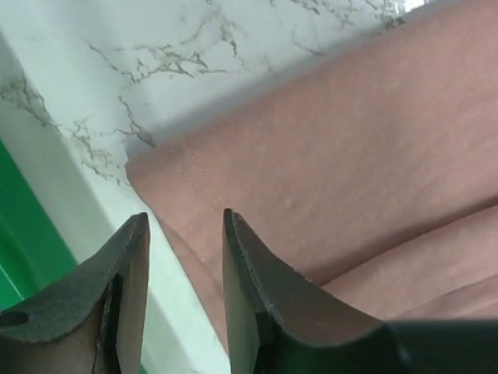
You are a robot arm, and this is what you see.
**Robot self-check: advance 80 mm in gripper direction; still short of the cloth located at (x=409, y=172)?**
No

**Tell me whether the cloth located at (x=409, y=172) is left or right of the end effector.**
Right

